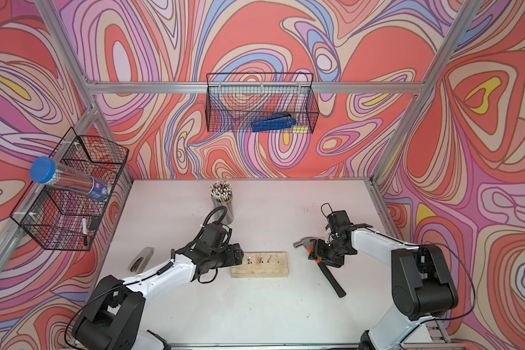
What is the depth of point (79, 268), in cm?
87.2
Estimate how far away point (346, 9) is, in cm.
76.9
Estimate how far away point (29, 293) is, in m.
0.682
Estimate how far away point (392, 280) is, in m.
0.526
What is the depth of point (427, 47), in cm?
83.5
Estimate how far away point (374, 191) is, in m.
1.226
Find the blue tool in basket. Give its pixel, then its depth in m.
(266, 123), 0.834 m
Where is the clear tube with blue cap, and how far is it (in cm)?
(46, 169), 62.6 cm
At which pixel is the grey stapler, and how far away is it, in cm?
(139, 262), 93.4 cm
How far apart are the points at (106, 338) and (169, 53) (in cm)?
83.8
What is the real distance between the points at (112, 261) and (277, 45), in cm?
94.9
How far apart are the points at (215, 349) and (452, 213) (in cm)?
84.8
